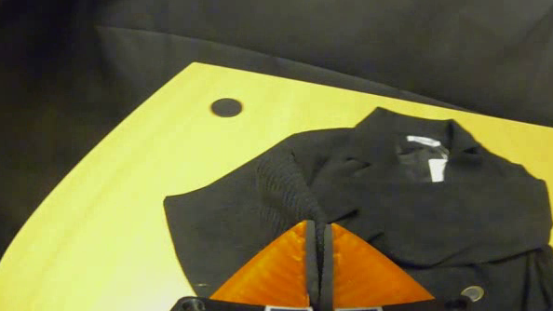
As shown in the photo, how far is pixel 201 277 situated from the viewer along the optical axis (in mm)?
230

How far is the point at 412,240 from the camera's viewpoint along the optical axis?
26.2 centimetres

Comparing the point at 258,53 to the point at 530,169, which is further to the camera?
the point at 258,53

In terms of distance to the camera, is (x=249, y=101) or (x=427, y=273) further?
(x=249, y=101)

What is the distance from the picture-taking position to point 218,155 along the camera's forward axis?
0.356 metres

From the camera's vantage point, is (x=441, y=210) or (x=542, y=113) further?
(x=542, y=113)

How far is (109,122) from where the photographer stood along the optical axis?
84.2 cm

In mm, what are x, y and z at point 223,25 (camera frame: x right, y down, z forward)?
(-139, -348, 644)

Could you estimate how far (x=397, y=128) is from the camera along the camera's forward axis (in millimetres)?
404

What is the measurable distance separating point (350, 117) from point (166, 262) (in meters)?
0.346

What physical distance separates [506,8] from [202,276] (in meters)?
0.711

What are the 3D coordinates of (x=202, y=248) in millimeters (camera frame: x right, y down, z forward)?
(-69, 98, 255)

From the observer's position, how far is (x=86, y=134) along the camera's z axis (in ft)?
2.483

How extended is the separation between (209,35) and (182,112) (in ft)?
1.196

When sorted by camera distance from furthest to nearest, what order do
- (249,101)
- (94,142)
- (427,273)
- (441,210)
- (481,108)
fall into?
(94,142) → (481,108) → (249,101) → (441,210) → (427,273)

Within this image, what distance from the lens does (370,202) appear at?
12.18 inches

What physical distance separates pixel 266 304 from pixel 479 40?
65.2cm

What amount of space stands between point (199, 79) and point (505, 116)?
0.677 metres

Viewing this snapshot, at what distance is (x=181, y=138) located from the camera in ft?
1.230

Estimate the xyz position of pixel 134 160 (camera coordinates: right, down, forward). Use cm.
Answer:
(-17.5, 1.5, 33.6)

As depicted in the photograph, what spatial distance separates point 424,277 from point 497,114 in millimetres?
544

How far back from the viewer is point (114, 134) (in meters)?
0.366

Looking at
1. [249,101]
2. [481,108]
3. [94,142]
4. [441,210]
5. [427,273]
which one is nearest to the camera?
[427,273]
